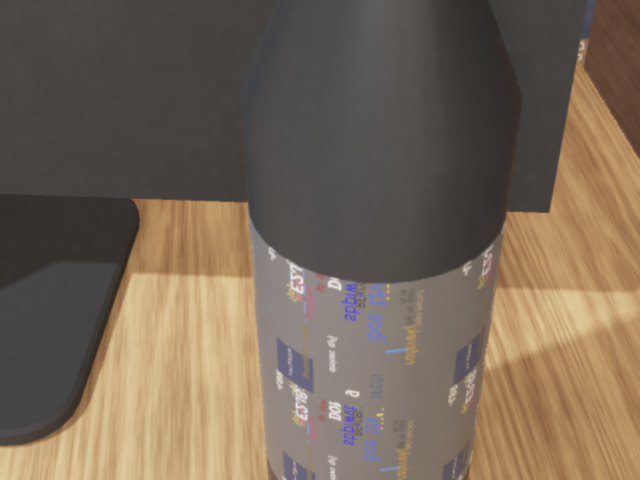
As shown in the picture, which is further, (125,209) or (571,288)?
(125,209)

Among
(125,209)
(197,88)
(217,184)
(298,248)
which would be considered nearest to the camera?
(298,248)

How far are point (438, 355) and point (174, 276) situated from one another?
0.758 ft

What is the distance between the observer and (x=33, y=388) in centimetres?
41.4

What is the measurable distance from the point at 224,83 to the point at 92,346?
140 millimetres

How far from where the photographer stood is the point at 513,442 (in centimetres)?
40.2

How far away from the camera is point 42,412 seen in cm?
40.4

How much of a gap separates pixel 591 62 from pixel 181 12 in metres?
2.291

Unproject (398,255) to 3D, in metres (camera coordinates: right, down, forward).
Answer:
(0.020, 0.004, 0.250)

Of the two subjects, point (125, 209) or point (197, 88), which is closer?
point (197, 88)

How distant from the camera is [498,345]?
445 millimetres

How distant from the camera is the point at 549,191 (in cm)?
39.8

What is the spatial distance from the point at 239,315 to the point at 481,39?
25.4 cm

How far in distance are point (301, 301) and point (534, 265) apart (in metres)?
0.245

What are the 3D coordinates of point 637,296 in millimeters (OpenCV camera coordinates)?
(154, 27, 469)

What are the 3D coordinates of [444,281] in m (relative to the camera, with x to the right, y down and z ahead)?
(0.034, 0.011, 0.260)

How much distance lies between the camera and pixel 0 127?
1.301ft

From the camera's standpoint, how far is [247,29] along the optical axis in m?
0.360

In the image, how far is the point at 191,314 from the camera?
462mm

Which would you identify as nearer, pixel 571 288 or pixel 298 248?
pixel 298 248

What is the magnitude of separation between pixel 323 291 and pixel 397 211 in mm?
35

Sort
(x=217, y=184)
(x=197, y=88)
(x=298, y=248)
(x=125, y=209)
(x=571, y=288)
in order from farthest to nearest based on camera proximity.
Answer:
(x=125, y=209) → (x=571, y=288) → (x=217, y=184) → (x=197, y=88) → (x=298, y=248)

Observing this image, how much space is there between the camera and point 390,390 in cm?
28.3
